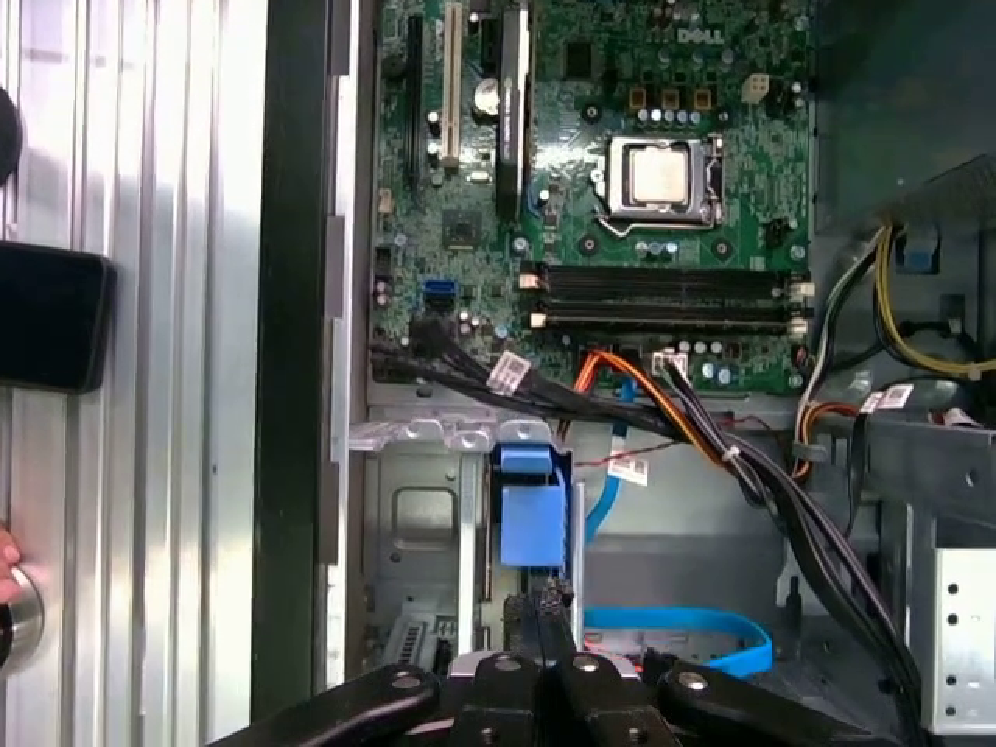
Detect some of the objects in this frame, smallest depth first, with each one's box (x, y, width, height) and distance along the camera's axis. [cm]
blue flat cable: [584, 607, 189, 72]; 18.9 cm
blue plastic drive bracket: [500, 484, 66, 84]; 20.2 cm
blue flat cable: [585, 378, 52, 165]; 29.6 cm
green computer motherboard: [370, 0, 442, 394]; 34.3 cm
black smartphone: [0, 241, 117, 153]; 34.4 cm

